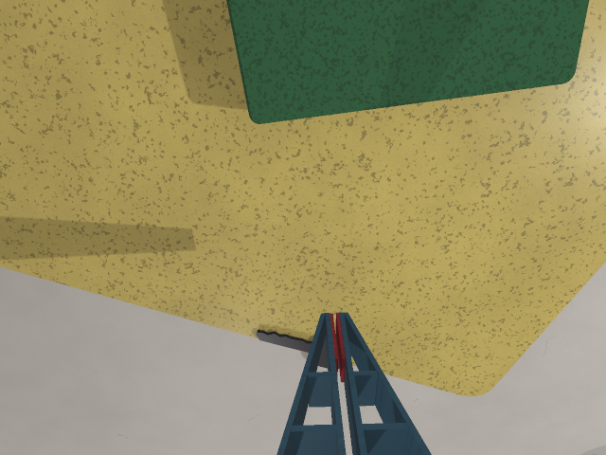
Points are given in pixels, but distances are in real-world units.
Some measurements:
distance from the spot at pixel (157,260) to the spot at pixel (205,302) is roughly 3.5cm
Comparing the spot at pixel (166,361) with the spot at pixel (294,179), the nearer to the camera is the spot at pixel (294,179).
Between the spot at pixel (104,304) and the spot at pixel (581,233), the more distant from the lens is the spot at pixel (104,304).
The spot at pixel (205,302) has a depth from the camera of 20.2cm.
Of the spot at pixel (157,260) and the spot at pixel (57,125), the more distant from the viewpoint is the spot at pixel (157,260).
